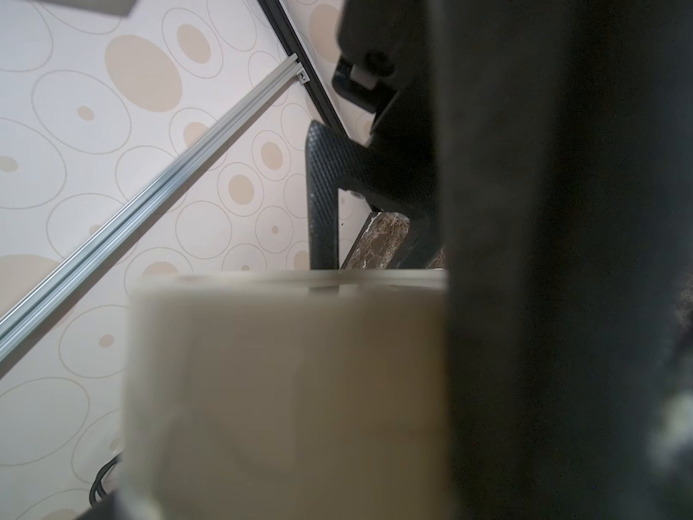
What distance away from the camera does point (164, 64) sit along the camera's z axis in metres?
0.531

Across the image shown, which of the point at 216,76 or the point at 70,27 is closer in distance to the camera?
the point at 70,27

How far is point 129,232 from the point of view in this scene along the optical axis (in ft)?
1.553

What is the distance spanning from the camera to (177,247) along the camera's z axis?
556 mm

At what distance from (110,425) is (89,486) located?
8.1 cm

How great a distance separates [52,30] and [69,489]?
610 mm

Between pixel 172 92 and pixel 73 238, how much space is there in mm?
279

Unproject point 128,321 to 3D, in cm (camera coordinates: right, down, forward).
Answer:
(-35.3, 9.4, 50.4)

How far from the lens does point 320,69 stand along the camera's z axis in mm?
729

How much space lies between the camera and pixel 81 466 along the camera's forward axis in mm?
464

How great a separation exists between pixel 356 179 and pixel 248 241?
0.595 metres

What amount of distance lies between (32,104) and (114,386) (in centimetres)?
39.4

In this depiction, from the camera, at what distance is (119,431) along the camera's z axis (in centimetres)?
49.9

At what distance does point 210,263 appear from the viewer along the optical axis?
0.600 meters

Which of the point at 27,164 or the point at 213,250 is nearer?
the point at 27,164

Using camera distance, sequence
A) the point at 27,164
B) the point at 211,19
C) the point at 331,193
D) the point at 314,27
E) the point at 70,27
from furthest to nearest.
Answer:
the point at 314,27 > the point at 211,19 > the point at 70,27 > the point at 27,164 > the point at 331,193

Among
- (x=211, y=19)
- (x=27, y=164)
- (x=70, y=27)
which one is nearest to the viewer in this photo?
(x=27, y=164)

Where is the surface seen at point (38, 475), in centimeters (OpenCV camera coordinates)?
(-42.0, 27.7, 43.3)

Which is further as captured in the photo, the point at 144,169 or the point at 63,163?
the point at 144,169

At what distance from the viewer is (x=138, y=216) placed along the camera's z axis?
48.3cm

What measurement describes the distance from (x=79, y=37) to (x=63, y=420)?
520 mm

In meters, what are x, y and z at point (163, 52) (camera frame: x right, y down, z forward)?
(-0.314, -0.338, 0.531)

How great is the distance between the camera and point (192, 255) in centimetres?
57.5
